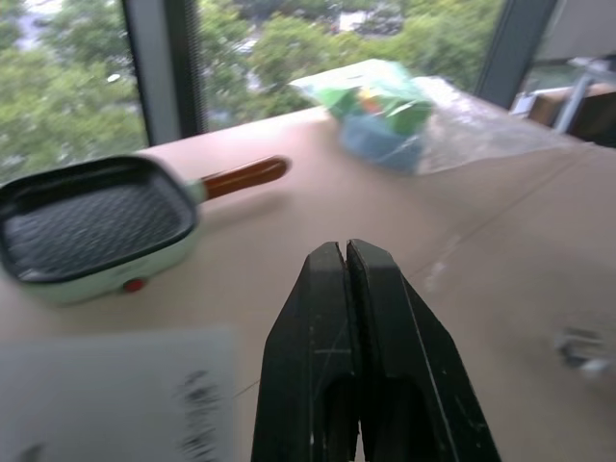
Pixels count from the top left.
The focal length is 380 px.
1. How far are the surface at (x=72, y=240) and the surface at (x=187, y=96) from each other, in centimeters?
around 83.0 cm
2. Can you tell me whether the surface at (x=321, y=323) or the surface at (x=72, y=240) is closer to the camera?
the surface at (x=321, y=323)
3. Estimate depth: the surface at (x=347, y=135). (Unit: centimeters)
around 58.8 cm
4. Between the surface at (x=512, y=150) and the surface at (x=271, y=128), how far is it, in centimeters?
around 39.5 cm
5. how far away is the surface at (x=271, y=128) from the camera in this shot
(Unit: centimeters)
around 58.4 cm
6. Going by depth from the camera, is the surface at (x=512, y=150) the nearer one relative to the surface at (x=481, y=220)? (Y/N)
N
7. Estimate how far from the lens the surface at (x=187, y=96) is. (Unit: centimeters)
around 106.8 cm
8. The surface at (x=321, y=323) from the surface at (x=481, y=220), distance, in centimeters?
around 45.4 cm
